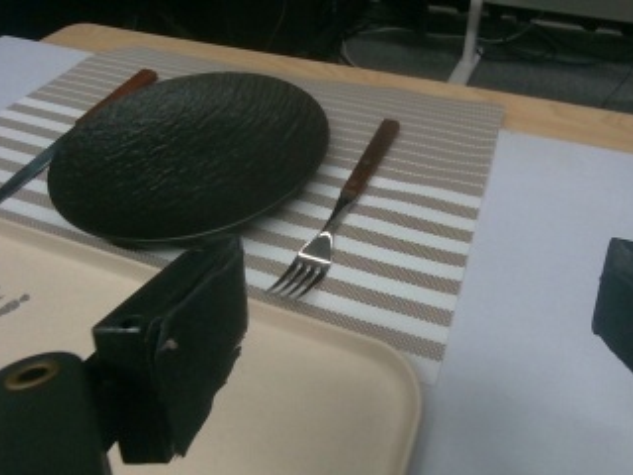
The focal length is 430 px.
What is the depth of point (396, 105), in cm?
40.6
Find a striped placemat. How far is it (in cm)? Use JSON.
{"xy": [384, 295], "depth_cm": 26.6}
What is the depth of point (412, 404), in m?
0.212
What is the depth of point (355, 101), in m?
0.410
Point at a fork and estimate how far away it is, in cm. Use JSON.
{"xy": [305, 272], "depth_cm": 27.7}
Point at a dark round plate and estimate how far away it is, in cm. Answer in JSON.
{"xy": [198, 151], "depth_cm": 34.7}
